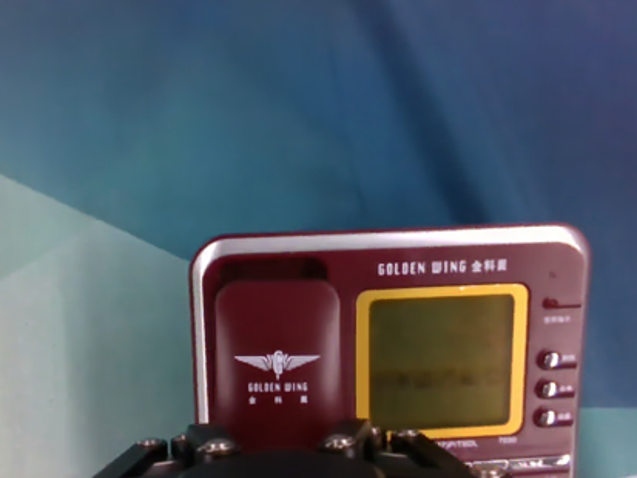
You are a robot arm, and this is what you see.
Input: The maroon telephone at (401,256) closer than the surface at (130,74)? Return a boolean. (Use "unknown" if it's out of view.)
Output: true
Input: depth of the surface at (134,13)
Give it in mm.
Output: 347 mm
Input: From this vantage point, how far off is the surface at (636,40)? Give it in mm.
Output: 383 mm
